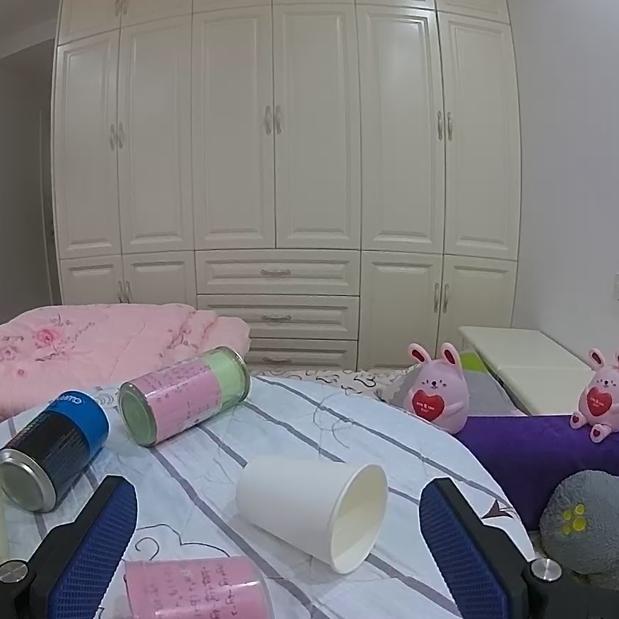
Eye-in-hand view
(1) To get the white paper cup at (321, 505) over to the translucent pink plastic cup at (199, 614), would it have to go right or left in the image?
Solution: left
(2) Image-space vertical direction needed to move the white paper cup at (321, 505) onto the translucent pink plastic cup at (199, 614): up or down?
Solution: down
